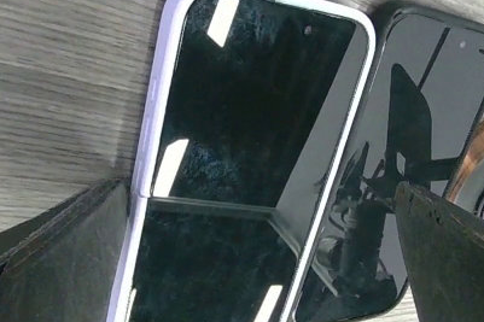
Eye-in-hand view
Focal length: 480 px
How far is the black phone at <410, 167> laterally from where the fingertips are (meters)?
From here, 0.06 m right.
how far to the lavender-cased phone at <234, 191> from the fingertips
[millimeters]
It's 16 mm.
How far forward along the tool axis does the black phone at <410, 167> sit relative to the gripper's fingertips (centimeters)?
I'd say 4 cm.
